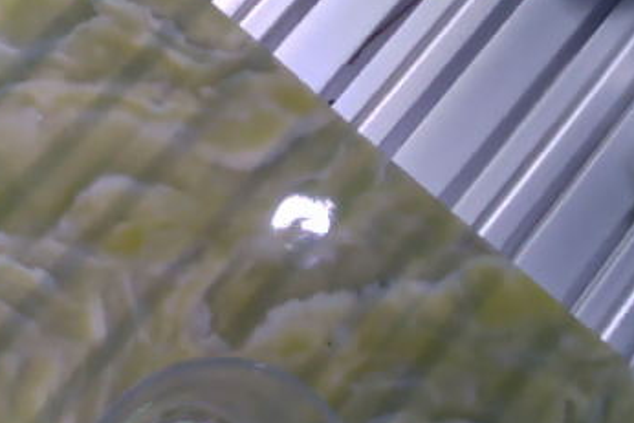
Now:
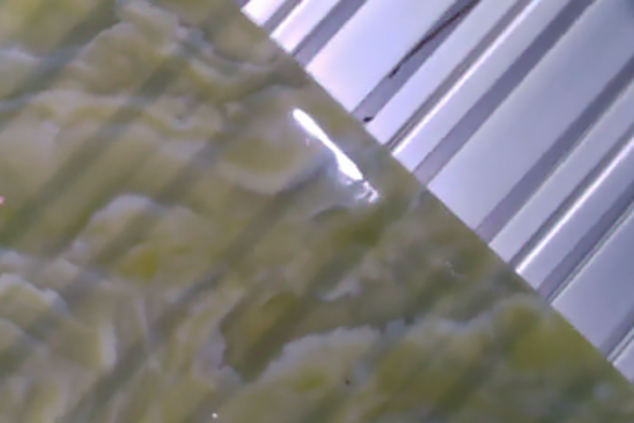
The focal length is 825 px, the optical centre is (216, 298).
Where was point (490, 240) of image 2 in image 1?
[452, 206]
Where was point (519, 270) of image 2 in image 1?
[481, 232]
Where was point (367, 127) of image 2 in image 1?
[332, 107]
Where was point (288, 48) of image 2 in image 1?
[255, 36]
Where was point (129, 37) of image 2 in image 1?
[106, 29]
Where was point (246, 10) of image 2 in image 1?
[215, 2]
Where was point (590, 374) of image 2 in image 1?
[555, 326]
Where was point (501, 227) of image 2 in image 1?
[461, 195]
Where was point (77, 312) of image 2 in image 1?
[66, 288]
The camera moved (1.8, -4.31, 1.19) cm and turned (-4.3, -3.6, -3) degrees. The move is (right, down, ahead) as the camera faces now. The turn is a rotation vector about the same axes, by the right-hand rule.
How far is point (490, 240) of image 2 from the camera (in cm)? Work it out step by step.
Same point in image 1: (452, 206)
Lens distortion: small
Corrected for the turn = (452, 206) rotated by (4.3, 3.6, 3) degrees = (518, 154)
Disparity in y = 154 - 240 = -86 px
Pixels from centre = 154 - 298 = -144 px
Depth = (focal length * move down - pixels from centre * move ahead) / disparity = (825 * (-4.31) - (-144) * 1.19) / (-86) = (-3555.75 - (-171.36)) / (-86) = -3384.39 / (-86) = 39.4 cm
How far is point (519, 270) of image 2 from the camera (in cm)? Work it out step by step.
Same point in image 1: (481, 232)
Lens distortion: small
Corrected for the turn = (481, 232) rotated by (4.3, 3.6, 3) degrees = (547, 183)
Disparity in y = 183 - 270 = -87 px
Pixels from centre = 183 - 298 = -115 px
Depth = (focal length * move down - pixels from centre * move ahead) / disparity = (825 * (-4.31) - (-115) * 1.19) / (-87) = (-3555.75 - (-136.85)) / (-87) = -3418.9 / (-87) = 39.3 cm
